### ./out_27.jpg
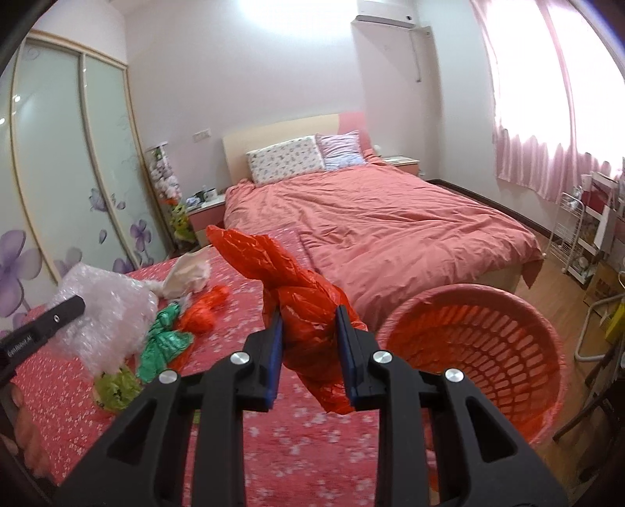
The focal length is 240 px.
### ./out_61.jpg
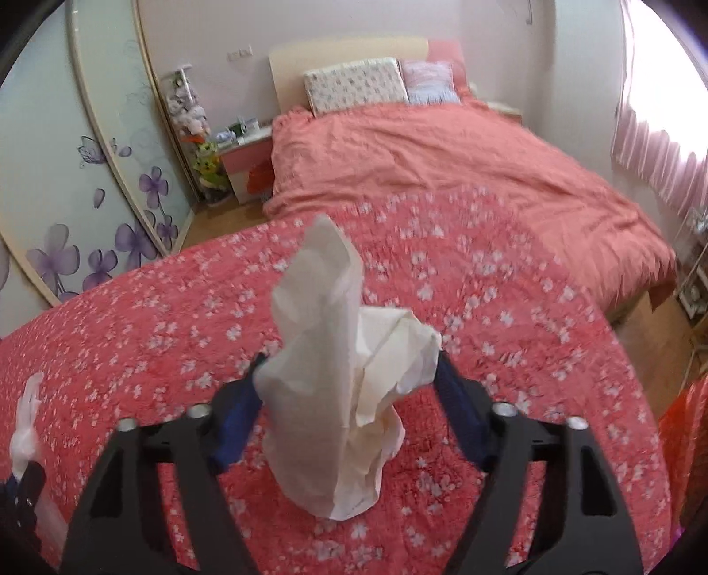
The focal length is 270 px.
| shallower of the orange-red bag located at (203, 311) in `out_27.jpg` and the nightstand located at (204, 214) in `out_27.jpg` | orange-red bag |
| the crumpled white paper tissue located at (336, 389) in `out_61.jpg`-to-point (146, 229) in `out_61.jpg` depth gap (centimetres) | 116.3 |
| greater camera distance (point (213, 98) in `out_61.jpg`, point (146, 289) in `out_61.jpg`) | point (213, 98) in `out_61.jpg` |
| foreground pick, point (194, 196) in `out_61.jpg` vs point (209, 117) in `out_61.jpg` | point (209, 117) in `out_61.jpg` |
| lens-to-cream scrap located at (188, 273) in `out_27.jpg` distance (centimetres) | 38.2 |
